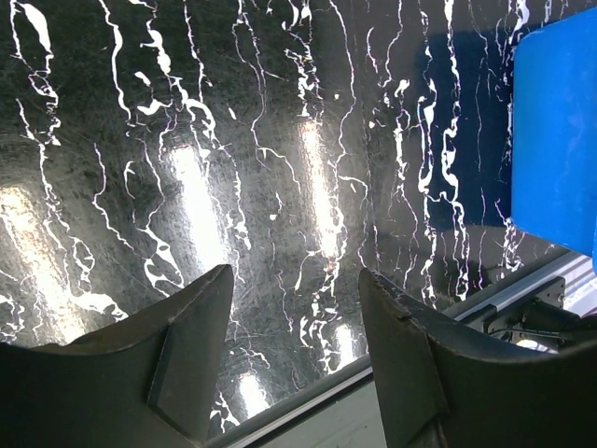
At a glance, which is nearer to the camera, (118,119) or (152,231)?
(118,119)

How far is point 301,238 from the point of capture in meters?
0.350

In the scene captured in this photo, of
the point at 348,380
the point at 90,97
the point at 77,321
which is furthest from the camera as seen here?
the point at 348,380

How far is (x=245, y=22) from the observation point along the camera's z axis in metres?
0.284

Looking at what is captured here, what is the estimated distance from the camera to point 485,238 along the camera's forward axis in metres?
0.490

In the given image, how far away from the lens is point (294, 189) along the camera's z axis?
33.5cm

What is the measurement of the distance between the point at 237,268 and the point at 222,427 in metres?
0.162

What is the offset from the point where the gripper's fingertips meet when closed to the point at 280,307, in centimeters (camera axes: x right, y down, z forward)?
(-1.7, 5.9, 20.6)

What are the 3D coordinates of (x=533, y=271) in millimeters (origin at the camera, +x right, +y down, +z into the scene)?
(367, 69, 567)

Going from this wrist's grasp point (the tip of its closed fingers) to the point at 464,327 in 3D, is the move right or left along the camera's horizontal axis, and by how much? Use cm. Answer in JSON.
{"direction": "right", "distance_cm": 4.0}

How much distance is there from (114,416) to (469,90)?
18.28 inches

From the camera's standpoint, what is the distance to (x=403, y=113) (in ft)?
1.240

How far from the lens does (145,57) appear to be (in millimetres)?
256

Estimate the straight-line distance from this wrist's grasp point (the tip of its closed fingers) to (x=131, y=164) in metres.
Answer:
0.181

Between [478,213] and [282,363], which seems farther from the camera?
[478,213]

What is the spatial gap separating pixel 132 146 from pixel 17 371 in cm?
25.3

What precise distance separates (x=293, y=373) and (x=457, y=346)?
0.341m

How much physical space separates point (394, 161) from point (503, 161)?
19.0cm

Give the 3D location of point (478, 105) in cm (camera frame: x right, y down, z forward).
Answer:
(21.3, -14.6, 42.9)

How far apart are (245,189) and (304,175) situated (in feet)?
0.191

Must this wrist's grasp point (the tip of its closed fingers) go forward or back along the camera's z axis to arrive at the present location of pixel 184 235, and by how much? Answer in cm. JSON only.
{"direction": "forward", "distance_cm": 14.7}

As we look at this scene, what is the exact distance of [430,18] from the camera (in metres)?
0.368

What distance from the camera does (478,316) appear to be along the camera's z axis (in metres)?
0.515

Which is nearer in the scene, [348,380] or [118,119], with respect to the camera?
[118,119]

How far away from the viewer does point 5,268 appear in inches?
9.56

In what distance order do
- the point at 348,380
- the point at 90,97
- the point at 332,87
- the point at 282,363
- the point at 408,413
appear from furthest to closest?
1. the point at 348,380
2. the point at 282,363
3. the point at 332,87
4. the point at 90,97
5. the point at 408,413

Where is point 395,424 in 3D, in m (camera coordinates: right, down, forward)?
(0.024, 0.050, 0.092)
